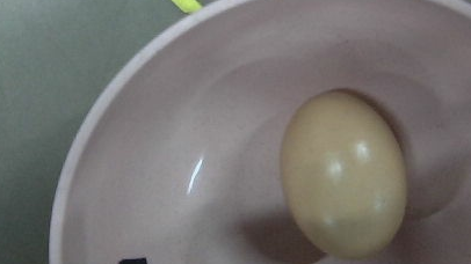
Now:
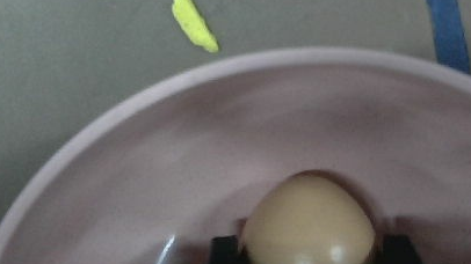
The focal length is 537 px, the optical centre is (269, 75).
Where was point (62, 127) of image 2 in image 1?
[84, 103]
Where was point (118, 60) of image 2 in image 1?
[122, 37]
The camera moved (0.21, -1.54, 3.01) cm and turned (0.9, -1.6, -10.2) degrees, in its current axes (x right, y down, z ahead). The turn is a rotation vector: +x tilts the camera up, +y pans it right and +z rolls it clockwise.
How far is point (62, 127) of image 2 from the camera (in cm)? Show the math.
Match in image 1: (84, 103)
Lens distortion: small
With the camera's turn undone = (84, 103) rotated by (-0.9, 1.6, 10.2) degrees = (98, 80)
Parallax in y = 80 - 127 = -47 px
Pixels from centre = 80 - 75 = 5 px
Depth = (focal length · move down - pixels from centre · move ahead) / parallax = (537 · (-1.54) - 5 · 3.01) / (-47) = (-826.98 - 15.05) / (-47) = -842.03 / (-47) = 17.9 cm
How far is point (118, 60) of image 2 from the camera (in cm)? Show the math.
Match in image 1: (122, 37)
Lens distortion: small
With the camera's turn undone = (122, 37) rotated by (-0.9, 1.6, 10.2) degrees = (146, 22)
Parallax in y = 22 - 60 = -38 px
Pixels from centre = 22 - 75 = -53 px
Depth = (focal length · move down - pixels from centre · move ahead) / parallax = (537 · (-1.54) - (-53) · 3.01) / (-38) = (-826.98 - (-159.53)) / (-38) = -667.45 / (-38) = 17.6 cm
